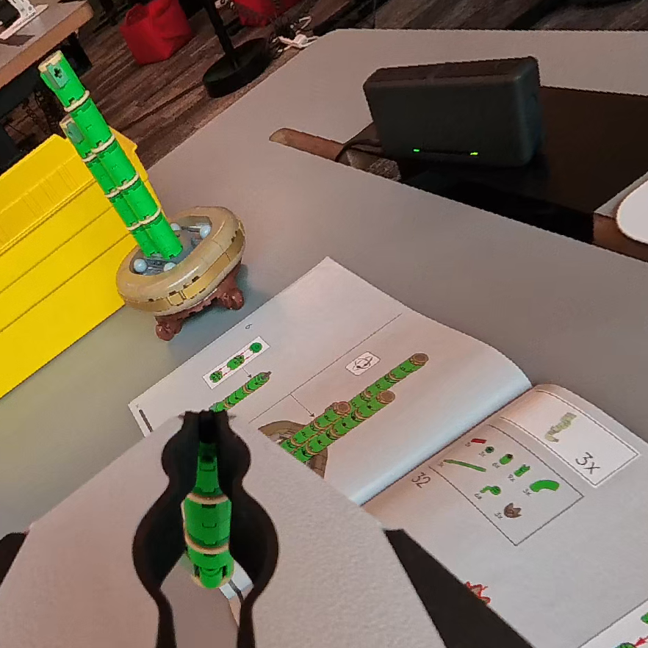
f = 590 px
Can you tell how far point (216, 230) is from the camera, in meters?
Along the camera's viewing axis, point (216, 230) is 0.430 m out.

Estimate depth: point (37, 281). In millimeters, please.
In camera coordinates, point (37, 281) has a depth of 470 mm.

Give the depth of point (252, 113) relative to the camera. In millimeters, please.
The camera sees point (252, 113) at a depth of 741 mm.

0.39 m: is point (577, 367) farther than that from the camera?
no

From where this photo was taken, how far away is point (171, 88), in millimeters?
Point (171, 88) is at a depth of 3874 mm.

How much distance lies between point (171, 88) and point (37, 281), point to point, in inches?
Point (171, 88) and point (37, 281) are 146.5 in apart.

